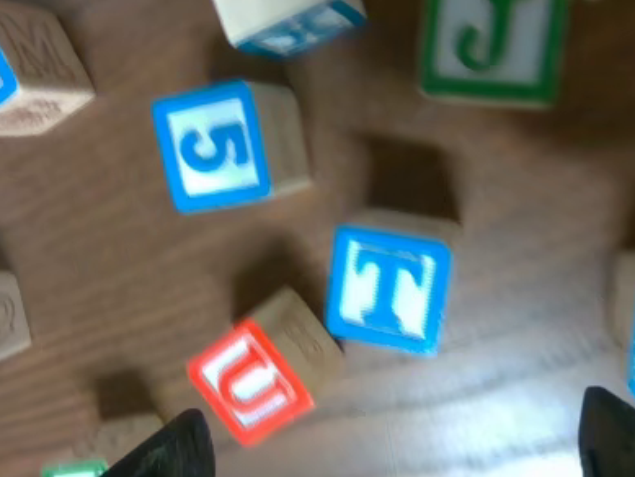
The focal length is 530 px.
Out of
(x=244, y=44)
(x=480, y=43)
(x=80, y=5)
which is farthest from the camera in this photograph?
(x=80, y=5)

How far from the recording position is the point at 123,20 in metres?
0.179

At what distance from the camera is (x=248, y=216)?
0.178m

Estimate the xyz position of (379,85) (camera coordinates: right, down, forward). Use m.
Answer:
(0.019, -0.045, 0.155)

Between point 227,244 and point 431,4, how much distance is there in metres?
0.102

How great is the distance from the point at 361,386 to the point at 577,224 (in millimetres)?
86

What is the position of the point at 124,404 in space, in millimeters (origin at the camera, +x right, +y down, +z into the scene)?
(-74, 64, 213)

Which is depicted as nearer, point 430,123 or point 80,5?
point 430,123

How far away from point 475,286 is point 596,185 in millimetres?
45

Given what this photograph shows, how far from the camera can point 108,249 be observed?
200mm

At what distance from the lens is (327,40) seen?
158 mm

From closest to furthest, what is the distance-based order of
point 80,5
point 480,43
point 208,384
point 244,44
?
1. point 480,43
2. point 244,44
3. point 208,384
4. point 80,5

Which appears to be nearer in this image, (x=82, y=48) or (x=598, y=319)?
(x=598, y=319)

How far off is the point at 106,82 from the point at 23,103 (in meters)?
0.027

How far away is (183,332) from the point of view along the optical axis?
19.6 centimetres

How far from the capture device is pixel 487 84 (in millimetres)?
116

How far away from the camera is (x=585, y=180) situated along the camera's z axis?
0.140 m

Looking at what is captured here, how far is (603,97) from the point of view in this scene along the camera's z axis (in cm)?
13.5

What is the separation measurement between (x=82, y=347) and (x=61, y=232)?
0.147ft

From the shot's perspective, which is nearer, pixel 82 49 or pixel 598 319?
pixel 598 319

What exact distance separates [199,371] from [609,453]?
0.115 m

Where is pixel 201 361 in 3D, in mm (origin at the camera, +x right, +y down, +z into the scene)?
(-33, 36, 159)

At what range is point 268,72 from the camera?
0.545 feet
